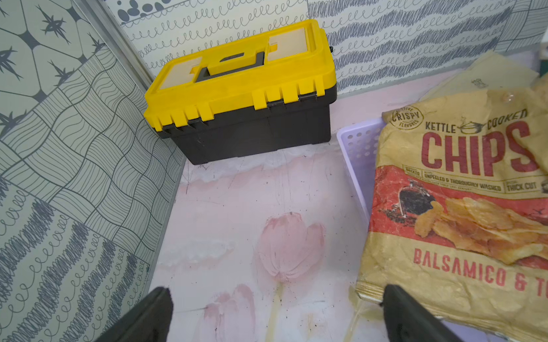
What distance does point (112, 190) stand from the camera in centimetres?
40.4

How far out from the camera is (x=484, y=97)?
30.8 centimetres

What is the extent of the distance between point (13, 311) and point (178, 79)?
36.9 cm

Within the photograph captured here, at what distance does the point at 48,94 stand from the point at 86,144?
80 mm

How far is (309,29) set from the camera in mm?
408

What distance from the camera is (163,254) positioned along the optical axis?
0.416 m

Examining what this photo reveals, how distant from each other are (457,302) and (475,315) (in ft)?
0.049

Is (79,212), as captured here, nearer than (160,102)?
Yes

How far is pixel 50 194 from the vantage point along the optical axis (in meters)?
0.308

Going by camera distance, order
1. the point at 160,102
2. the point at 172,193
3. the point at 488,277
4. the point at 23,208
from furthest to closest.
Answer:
the point at 172,193 > the point at 160,102 > the point at 23,208 > the point at 488,277

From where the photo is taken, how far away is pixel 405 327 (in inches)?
3.13

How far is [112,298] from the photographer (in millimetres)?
357

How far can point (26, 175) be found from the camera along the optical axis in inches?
11.26

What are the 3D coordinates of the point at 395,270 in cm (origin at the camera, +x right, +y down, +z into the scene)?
(12.1, 9.2, 21.8)

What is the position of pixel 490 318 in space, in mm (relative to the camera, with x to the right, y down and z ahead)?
(188, 120, 189)

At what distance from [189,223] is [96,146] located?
203mm

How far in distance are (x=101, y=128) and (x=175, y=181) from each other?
220 mm

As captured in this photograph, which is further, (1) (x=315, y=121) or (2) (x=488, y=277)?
(1) (x=315, y=121)

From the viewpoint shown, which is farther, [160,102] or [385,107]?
[385,107]

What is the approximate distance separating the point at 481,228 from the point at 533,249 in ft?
0.123

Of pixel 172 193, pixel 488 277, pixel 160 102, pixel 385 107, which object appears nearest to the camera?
pixel 488 277

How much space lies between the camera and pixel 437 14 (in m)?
0.463

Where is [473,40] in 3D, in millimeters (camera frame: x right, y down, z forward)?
(456, -280, 502)
